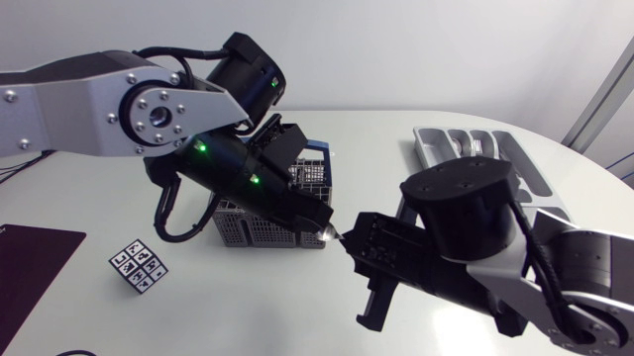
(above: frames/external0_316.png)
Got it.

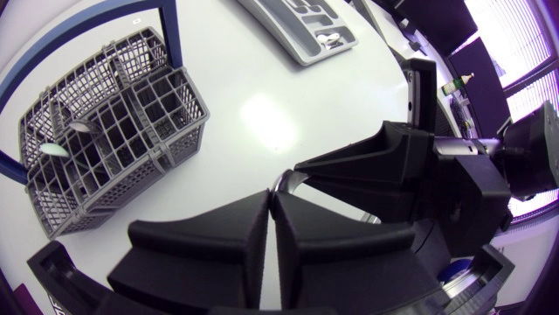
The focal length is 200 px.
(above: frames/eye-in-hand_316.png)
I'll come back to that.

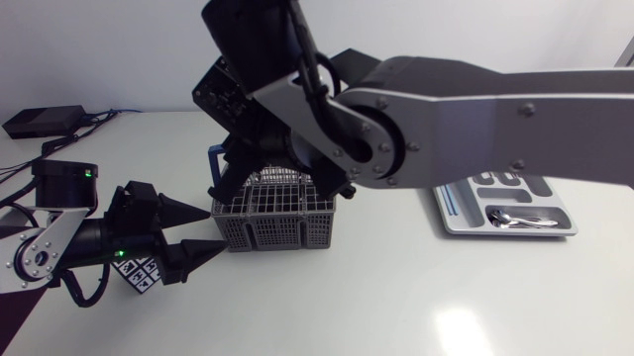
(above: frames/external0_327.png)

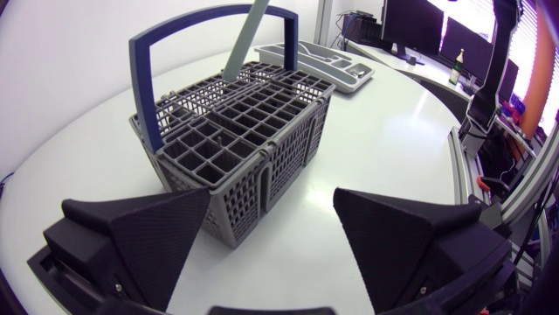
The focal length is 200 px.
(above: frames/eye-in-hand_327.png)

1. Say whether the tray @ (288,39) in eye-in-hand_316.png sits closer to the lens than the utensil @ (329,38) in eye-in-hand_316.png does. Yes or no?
Yes.
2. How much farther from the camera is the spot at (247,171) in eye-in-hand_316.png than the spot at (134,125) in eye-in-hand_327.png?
12.5 cm.
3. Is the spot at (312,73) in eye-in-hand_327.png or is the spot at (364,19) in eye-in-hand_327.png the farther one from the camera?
The spot at (364,19) in eye-in-hand_327.png.
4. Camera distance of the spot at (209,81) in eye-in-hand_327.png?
Approx. 24.9 cm.
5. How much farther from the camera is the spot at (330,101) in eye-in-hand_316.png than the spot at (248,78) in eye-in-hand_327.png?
15.4 cm.
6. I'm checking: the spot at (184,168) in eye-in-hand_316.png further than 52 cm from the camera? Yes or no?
No.
